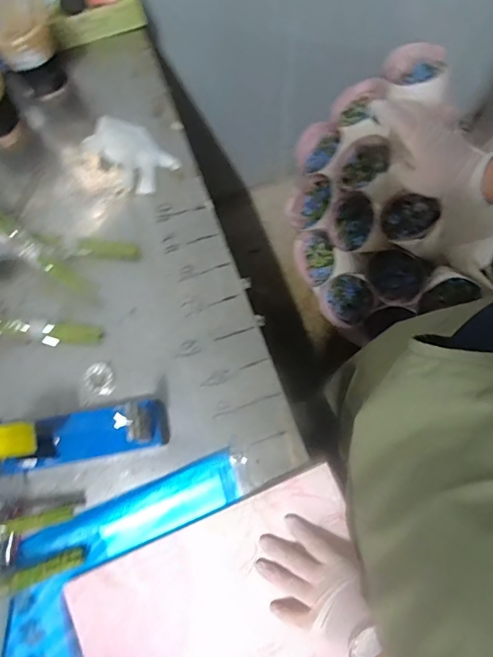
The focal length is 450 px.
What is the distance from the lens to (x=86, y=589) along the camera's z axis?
51.1 cm

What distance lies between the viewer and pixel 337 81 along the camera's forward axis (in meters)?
1.164

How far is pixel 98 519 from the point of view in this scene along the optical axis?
1.794ft

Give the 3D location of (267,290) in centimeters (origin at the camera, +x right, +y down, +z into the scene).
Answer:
(6.5, -11.7, 140.7)

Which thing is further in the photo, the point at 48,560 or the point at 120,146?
the point at 120,146

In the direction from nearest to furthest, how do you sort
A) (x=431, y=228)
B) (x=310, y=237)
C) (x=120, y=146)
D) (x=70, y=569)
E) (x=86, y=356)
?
1. (x=70, y=569)
2. (x=86, y=356)
3. (x=120, y=146)
4. (x=431, y=228)
5. (x=310, y=237)

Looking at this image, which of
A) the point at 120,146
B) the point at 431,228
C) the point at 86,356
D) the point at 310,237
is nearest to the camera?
the point at 86,356

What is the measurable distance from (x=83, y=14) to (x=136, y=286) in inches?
16.78

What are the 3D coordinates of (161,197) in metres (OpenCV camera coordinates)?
(-0.124, -0.191, 0.660)

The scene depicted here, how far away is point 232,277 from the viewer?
0.645 metres

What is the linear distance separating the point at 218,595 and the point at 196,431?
0.611ft

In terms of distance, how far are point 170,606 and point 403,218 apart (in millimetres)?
741

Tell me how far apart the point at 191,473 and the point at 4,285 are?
1.226 feet

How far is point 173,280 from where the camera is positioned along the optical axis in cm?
63.1

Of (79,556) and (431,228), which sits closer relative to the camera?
(79,556)

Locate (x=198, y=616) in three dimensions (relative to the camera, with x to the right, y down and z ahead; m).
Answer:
(-0.053, 0.319, 0.502)

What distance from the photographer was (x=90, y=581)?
513mm

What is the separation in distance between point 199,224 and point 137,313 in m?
0.160

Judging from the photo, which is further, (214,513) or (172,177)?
(172,177)

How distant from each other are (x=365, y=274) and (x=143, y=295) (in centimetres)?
47.7

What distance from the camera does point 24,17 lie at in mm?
576

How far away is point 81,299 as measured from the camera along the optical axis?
615 mm

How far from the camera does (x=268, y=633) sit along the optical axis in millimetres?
497
